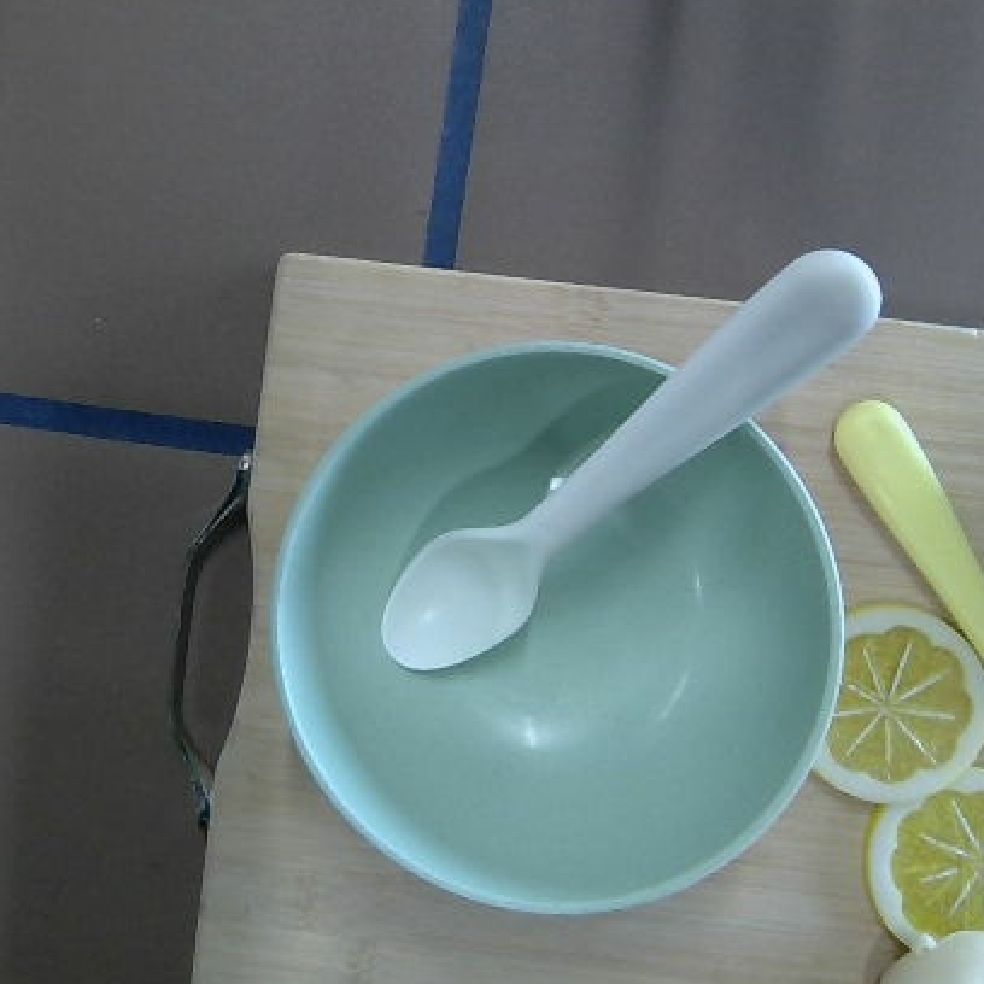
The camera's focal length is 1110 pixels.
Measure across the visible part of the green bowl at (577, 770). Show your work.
Actual size ~ 13.4 cm
Opposite edges: (559, 346), (559, 912)
Size in pixels = 912 - 346 = 566 px
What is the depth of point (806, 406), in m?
0.338
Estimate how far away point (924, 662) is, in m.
0.336
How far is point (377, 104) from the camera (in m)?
0.354
